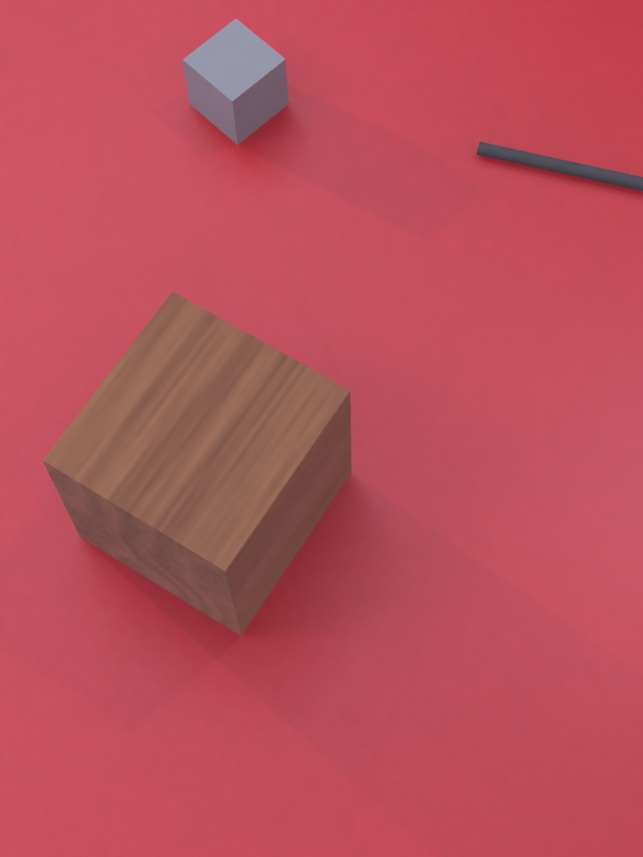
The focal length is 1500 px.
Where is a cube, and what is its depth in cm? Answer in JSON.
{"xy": [236, 81], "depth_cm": 48.1}
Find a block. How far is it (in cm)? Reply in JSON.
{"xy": [205, 460], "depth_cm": 39.0}
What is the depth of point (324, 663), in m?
0.425
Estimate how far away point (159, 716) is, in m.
0.420
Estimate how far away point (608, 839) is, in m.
0.403
